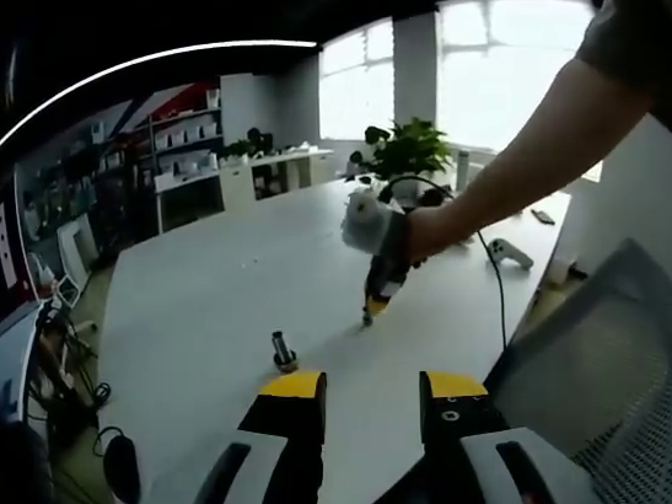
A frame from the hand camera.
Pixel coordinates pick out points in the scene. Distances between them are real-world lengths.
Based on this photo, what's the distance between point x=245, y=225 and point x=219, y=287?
About 40.8 cm.
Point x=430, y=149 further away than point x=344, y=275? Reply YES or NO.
YES.
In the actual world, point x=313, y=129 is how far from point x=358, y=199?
About 480.9 cm.
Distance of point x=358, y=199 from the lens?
About 29.0 cm.
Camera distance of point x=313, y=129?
About 452.3 cm.
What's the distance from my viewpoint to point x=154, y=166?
About 413.6 cm.
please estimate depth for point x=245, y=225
About 92.5 cm.
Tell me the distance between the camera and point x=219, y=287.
About 56.3 cm.
